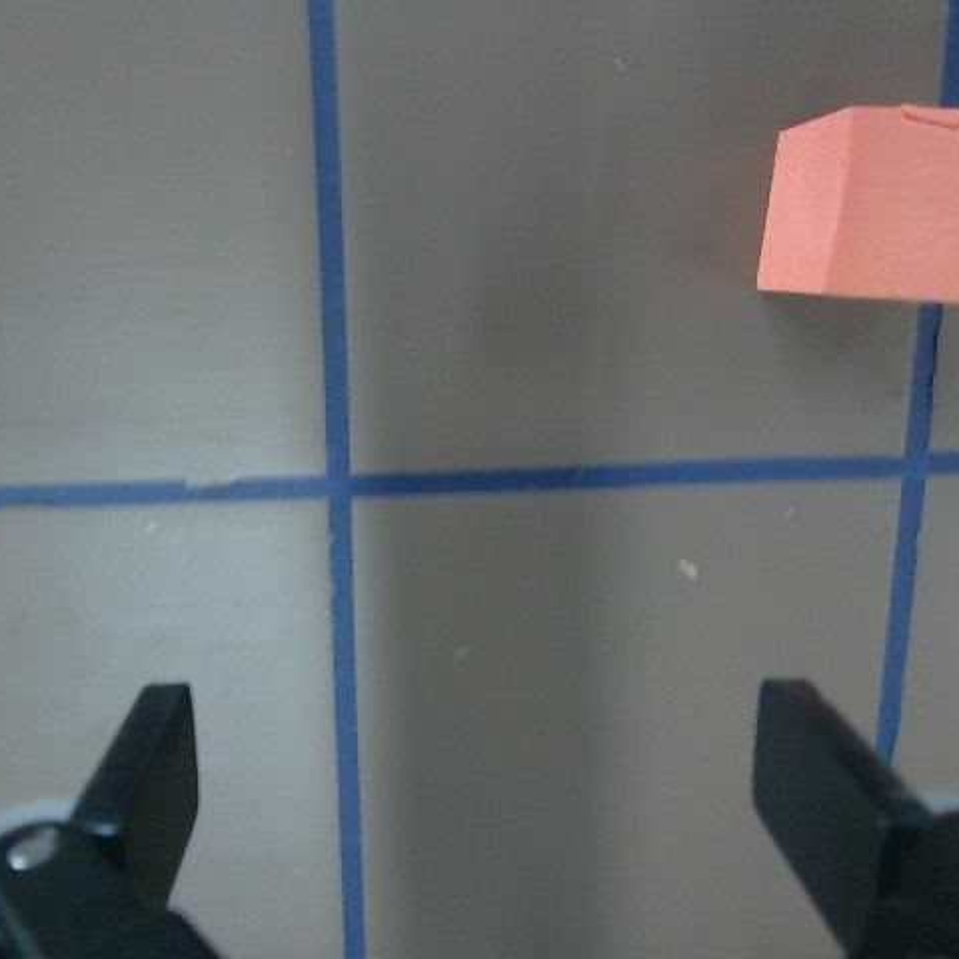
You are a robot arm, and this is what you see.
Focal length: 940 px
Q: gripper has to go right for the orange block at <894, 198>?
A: yes
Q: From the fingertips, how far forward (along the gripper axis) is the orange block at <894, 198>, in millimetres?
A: 169 millimetres
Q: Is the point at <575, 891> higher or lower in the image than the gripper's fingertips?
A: lower
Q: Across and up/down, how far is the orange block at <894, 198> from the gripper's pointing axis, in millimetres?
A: 143 millimetres right / 97 millimetres up
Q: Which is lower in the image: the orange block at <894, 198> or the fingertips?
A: the fingertips
